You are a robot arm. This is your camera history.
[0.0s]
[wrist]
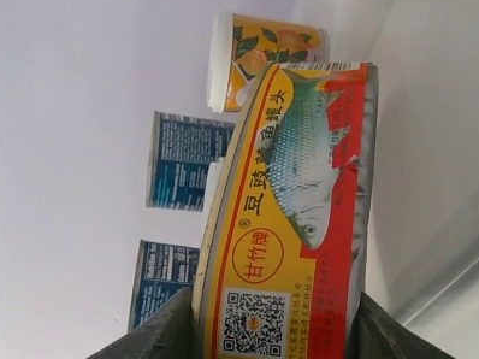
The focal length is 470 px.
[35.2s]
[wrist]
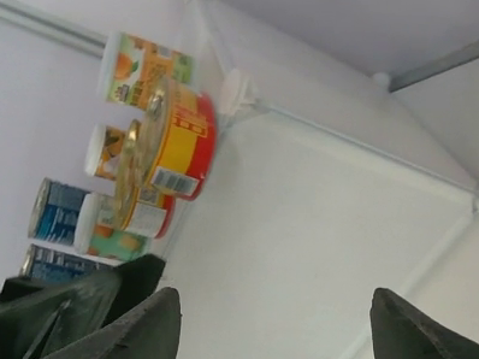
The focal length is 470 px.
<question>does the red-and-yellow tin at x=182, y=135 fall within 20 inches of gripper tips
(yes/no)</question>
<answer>Yes.</answer>
